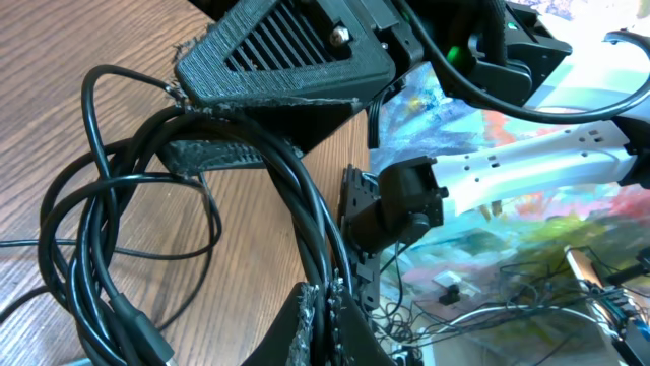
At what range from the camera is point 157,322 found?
0.962ft

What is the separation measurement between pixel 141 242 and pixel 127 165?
22.4cm

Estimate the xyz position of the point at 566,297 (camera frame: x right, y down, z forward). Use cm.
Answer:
(90.3, 42.7, 122.7)

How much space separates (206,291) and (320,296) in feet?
0.934

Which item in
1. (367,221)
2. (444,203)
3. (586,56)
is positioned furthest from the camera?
(367,221)

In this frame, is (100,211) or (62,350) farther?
(62,350)

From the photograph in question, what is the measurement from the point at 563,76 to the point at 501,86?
73 millimetres

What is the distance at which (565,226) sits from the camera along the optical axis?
4.018 ft

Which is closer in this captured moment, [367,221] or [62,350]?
[62,350]

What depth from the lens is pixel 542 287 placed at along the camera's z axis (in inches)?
51.99

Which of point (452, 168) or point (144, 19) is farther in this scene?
point (144, 19)

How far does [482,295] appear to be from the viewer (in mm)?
1559

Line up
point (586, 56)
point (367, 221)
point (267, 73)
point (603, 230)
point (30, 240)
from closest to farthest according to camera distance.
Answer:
point (267, 73), point (586, 56), point (30, 240), point (367, 221), point (603, 230)

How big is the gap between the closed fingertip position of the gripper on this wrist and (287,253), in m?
0.333

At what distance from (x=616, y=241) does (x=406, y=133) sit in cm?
97.8

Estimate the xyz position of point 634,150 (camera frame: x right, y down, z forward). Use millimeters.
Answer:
(319, -34, 338)

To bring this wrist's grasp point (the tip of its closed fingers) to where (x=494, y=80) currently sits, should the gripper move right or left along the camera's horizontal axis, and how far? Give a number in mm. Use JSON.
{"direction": "right", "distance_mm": 108}

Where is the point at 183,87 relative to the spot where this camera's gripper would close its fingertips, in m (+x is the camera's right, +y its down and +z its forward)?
(-0.044, -0.064, 0.009)

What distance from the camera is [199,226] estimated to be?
367mm

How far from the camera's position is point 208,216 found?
1.195 feet

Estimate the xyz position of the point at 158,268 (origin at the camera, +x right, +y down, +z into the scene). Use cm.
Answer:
(-16.2, 8.2, 31.8)

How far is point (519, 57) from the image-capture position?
21.4 centimetres

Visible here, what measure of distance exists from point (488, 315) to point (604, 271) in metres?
0.479

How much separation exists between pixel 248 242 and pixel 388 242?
6.82 inches

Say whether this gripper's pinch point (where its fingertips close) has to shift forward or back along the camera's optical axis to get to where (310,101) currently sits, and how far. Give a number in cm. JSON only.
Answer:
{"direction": "forward", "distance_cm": 2.8}

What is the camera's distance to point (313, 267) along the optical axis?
0.099 metres

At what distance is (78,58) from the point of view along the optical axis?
0.386m
